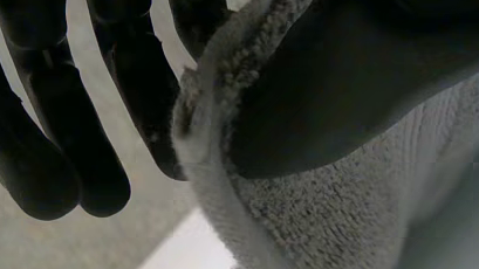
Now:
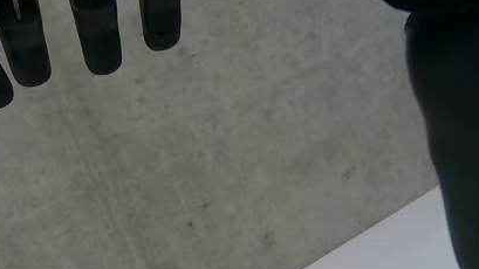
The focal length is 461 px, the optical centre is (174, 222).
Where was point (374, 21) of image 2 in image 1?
out of view
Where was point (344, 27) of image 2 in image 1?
out of view
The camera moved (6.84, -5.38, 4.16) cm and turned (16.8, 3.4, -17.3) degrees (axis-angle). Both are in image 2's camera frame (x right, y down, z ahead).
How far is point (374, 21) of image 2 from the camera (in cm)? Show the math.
Match in image 1: out of view, so can't triangulate
Estimated depth ~ 86.2 cm
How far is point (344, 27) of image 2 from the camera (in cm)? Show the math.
Match in image 1: out of view, so can't triangulate
Estimated depth ~ 83.6 cm
